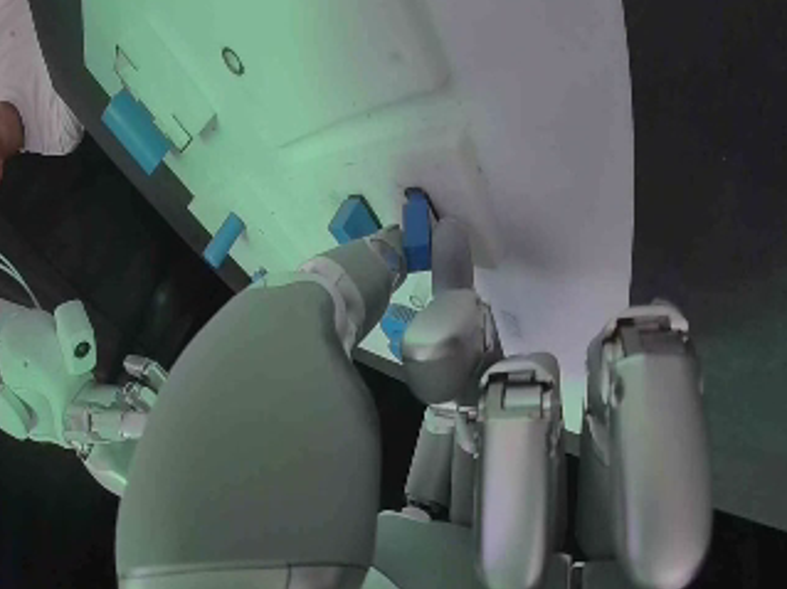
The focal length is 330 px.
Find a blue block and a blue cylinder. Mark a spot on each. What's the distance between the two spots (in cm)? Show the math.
Blue block: pixel (351, 223), depth ≈ 14.8 cm
Blue cylinder: pixel (233, 225), depth ≈ 24.8 cm
Offset across the image ≈ 11.4 cm
Depth offset = 24.8 − 14.8 = 10.0 cm
Straight-line distance = √(offset across the image² + depth offset²) = √(11.4² + 10.0²) = 15.2 cm
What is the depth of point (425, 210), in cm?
12.5
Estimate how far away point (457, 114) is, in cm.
10.0
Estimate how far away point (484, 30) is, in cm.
7.5
